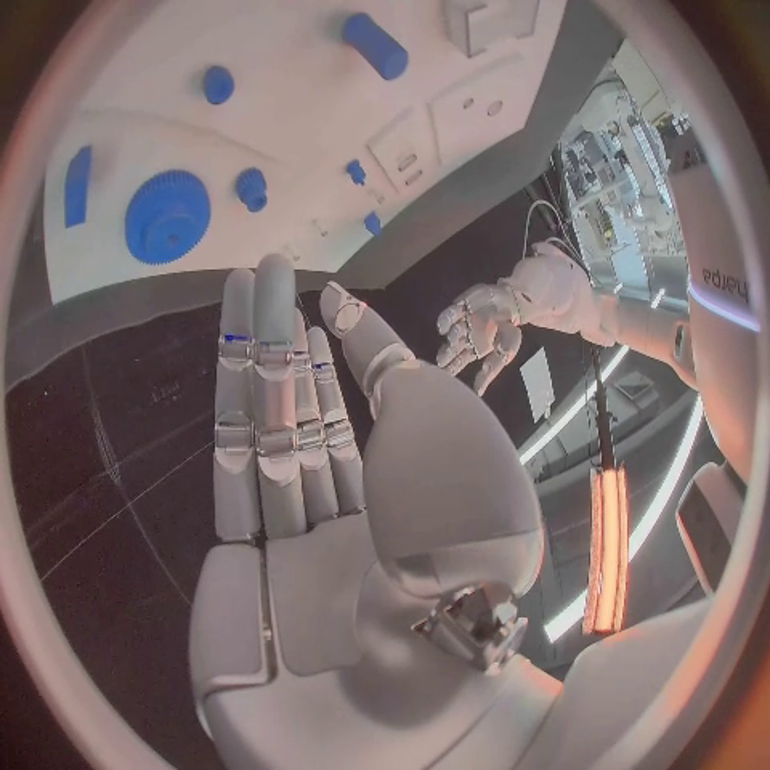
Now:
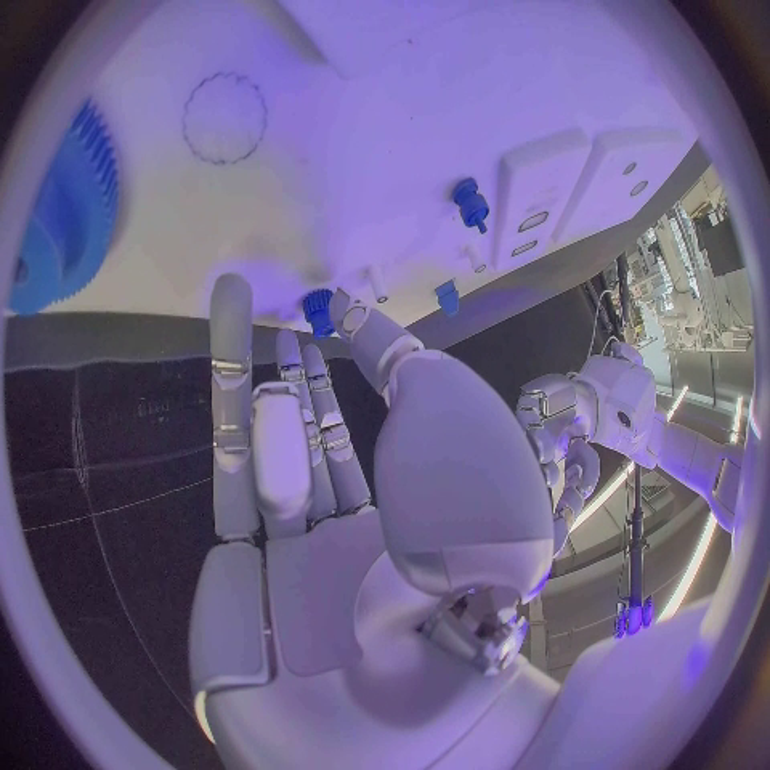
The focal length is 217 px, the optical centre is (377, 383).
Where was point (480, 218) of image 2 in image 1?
[361, 179]
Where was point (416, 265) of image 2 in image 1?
[340, 210]
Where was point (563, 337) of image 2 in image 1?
[506, 241]
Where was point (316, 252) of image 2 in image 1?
[283, 219]
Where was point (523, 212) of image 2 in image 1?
[395, 161]
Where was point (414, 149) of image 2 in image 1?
[317, 165]
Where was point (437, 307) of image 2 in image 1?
[369, 234]
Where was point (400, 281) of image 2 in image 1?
[333, 221]
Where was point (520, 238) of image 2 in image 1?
[405, 173]
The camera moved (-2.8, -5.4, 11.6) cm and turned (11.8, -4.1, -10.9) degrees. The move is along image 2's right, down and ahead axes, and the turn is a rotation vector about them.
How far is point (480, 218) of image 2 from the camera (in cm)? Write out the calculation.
Same point in image 1: (361, 179)
Lens distortion: too large to triangulate
Depth ≈ 8.9 cm
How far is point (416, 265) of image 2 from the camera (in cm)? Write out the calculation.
Same point in image 1: (340, 210)
Lens distortion: too large to triangulate
Depth ≈ 14.8 cm
